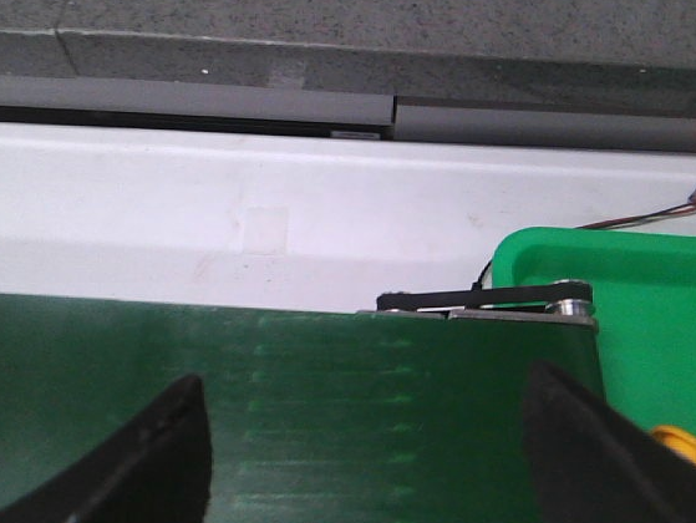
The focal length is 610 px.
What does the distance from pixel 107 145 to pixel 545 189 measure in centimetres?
33.6

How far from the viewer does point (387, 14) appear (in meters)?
0.417

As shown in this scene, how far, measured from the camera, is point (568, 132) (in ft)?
1.560

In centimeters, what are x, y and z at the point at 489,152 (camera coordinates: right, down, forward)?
(11.2, -8.6, 48.1)

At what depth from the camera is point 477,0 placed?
1.399ft

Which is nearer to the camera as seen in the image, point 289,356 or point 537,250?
point 289,356

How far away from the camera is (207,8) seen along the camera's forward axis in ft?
1.361

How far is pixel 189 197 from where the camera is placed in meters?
0.451

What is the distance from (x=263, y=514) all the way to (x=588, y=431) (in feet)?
0.748

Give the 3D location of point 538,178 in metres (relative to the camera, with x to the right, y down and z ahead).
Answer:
(0.146, -0.063, 0.467)

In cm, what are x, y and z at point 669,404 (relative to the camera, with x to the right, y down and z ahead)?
(19.8, 8.8, 38.0)

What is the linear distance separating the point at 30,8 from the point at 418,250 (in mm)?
307

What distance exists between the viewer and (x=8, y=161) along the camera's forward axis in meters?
0.462

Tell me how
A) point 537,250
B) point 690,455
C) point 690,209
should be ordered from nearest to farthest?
1. point 690,455
2. point 537,250
3. point 690,209

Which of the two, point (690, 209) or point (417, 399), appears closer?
point (417, 399)

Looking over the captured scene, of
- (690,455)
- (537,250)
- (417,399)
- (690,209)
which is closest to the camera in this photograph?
(417,399)

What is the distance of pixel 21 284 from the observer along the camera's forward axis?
16.11 inches

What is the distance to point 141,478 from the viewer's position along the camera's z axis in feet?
0.272

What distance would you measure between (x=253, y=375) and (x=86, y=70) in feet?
0.835

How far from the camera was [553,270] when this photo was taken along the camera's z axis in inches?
16.25

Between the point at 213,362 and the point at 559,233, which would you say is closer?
the point at 213,362

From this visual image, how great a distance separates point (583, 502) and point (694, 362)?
35.9 centimetres

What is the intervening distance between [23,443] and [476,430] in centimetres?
21.6
